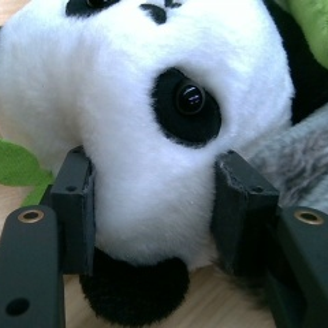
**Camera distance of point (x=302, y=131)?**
10.1 centimeters, roughly.

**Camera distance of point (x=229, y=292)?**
16.3 centimeters, roughly.

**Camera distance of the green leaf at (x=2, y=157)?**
12.3 centimeters, roughly.

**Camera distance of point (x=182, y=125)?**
8.9 centimeters, roughly.

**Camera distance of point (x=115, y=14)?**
8.2 centimeters, roughly.

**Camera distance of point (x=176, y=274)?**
9.6 centimeters, roughly.

